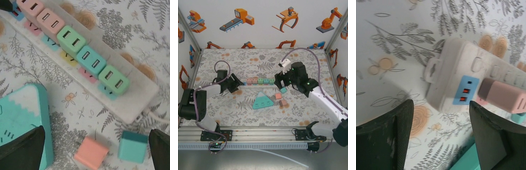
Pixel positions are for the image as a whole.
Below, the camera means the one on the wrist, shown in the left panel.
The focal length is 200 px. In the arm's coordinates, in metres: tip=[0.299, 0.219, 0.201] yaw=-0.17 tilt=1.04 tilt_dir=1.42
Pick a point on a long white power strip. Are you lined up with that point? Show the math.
Long white power strip: at (138, 100)
Spot straight below the gripper: (102, 137)
Offset right in the image ≈ 0.057 m
Offset up in the image ≈ 0.057 m
Image right, in the arm's axes = (cos(yaw), sin(yaw)) = (cos(-0.17), sin(-0.17)) = (0.986, -0.169)
Image up, in the arm's axes = (-sin(yaw), cos(yaw)) = (0.169, 0.986)
Move = offset right * image right + offset up * image up = 0.057 * (0.986, -0.169) + 0.057 * (0.169, 0.986) = (0.066, 0.047) m
Target = tip + move = (0.299, 0.219) + (0.066, 0.047) = (0.365, 0.266) m
Distance to move = sqrt(0.066^2 + 0.047^2) = 0.081 m
Lined up (within 0.02 m)? 0.081 >= 0.02, so no
